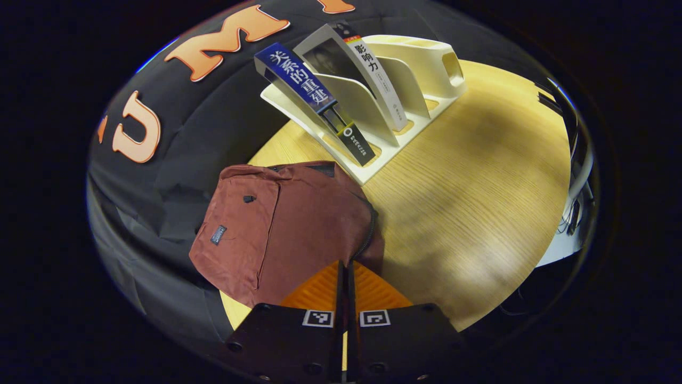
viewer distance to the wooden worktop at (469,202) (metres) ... 0.16
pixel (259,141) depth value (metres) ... 0.57
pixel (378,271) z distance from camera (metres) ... 0.18
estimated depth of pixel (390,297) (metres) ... 0.08
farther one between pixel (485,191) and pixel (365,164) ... pixel (365,164)
